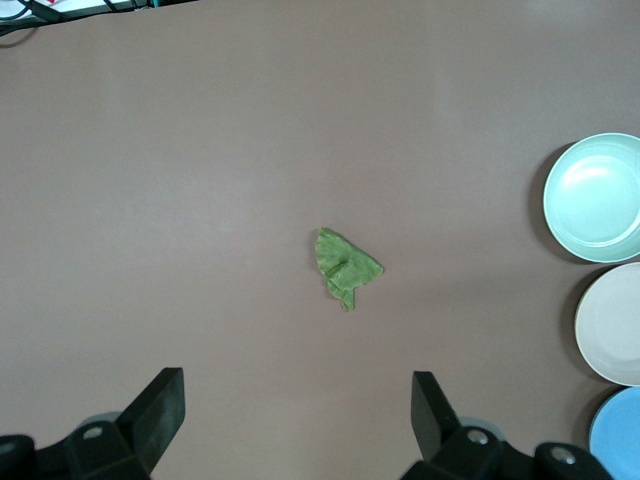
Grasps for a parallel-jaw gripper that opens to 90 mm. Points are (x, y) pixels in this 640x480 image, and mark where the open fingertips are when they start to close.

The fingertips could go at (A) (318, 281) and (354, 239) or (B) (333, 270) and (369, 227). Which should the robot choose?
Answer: A

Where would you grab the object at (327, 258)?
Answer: [[321, 286], [358, 243]]

